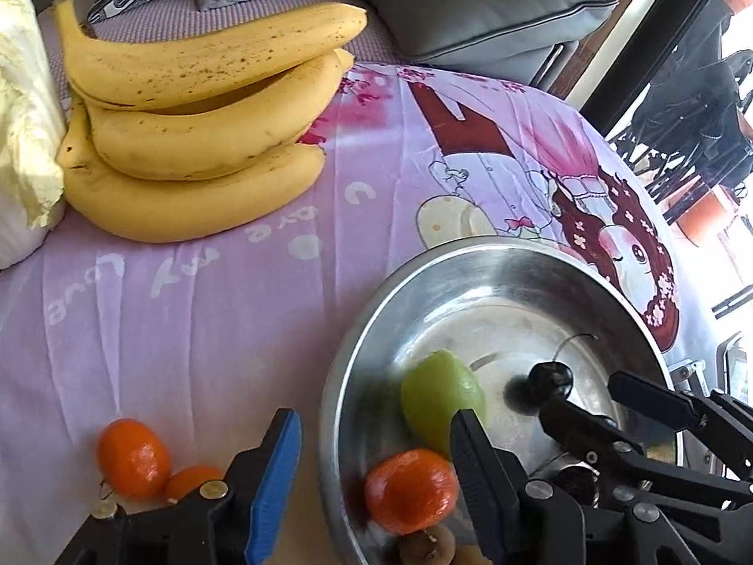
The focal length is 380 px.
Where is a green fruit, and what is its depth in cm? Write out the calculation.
Pixel: (441, 386)
Endpoints: (412, 430), (472, 373)
Size in pixels = sqrt((472 - 412)^2 + (430 - 373)^2) = 83 px
Actual size ≈ 3.9 cm
Distance = focal length * actual size / size in pixels = 380 * 3.9 / 83 = 17.9 cm
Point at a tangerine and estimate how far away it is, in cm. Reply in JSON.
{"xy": [413, 489], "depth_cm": 13.9}
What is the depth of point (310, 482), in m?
0.160
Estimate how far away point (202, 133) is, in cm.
16.0
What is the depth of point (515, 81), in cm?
42.0
